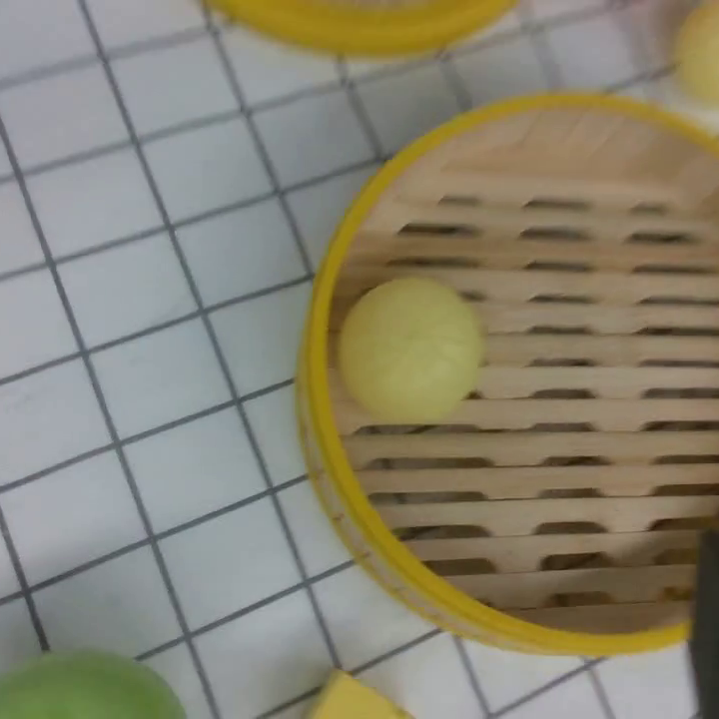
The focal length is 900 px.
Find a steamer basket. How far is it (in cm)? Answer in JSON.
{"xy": [658, 407], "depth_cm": 37.3}
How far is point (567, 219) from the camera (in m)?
0.380
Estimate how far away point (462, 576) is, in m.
0.332
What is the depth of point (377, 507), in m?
0.342
